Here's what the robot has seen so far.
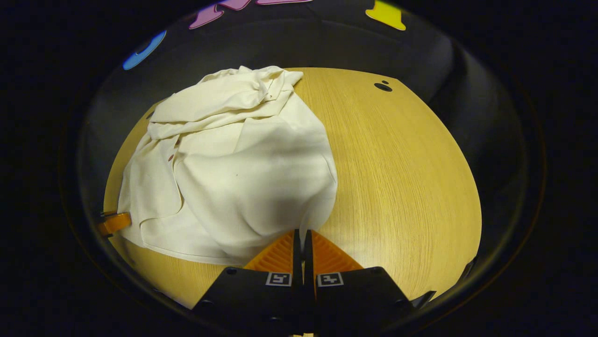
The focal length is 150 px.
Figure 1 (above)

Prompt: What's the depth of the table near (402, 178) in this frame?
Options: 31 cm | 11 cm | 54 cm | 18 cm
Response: 18 cm

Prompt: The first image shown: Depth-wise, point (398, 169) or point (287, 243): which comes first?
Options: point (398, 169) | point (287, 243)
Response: point (287, 243)

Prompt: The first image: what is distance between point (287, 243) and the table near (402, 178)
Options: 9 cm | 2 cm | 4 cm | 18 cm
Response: 18 cm

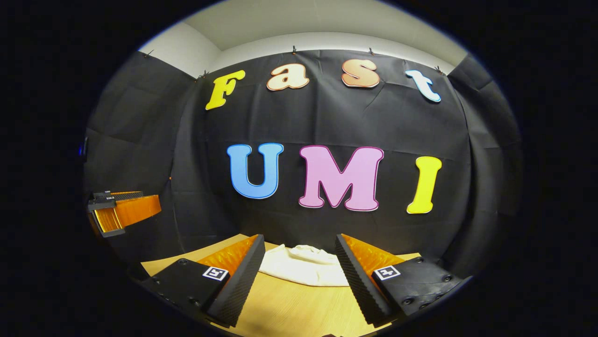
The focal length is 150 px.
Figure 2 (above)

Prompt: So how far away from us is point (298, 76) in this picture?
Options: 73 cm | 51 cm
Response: 73 cm

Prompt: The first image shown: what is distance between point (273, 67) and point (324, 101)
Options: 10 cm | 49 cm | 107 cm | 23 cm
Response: 23 cm

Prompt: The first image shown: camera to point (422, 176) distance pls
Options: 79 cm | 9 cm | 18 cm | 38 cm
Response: 18 cm

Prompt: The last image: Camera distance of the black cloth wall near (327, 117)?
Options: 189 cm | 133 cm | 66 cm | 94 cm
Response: 66 cm

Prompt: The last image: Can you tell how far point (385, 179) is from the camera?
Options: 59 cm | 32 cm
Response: 59 cm

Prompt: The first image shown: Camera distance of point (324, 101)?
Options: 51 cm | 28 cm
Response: 28 cm

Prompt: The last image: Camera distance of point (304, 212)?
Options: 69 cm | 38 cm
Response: 69 cm

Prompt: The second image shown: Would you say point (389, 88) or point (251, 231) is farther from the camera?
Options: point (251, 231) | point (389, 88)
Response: point (251, 231)

